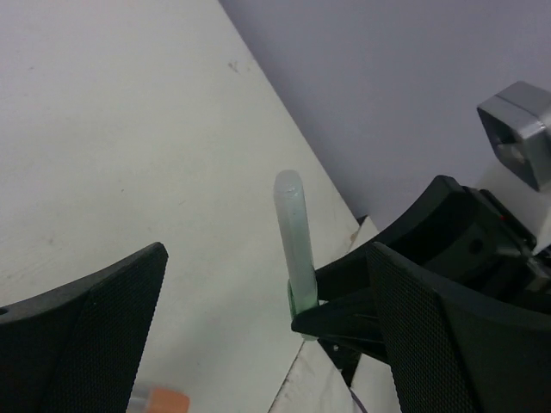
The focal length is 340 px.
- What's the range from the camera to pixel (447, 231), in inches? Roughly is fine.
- 8 inches
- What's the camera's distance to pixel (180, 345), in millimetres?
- 364 millimetres
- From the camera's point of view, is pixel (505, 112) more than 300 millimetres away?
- nope
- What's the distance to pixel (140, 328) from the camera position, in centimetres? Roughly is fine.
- 12 centimetres
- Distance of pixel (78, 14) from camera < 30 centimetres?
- nope
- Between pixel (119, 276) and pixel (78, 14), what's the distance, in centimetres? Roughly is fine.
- 47 centimetres
